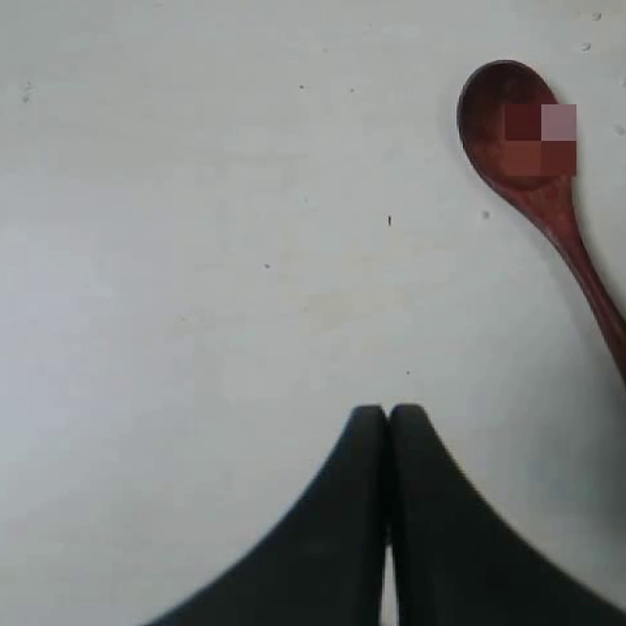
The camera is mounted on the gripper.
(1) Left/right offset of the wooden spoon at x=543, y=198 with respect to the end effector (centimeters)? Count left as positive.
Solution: -6.1
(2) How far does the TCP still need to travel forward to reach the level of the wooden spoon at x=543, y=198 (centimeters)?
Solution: 14.2
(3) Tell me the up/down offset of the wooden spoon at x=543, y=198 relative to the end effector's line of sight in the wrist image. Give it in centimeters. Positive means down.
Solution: -1.6
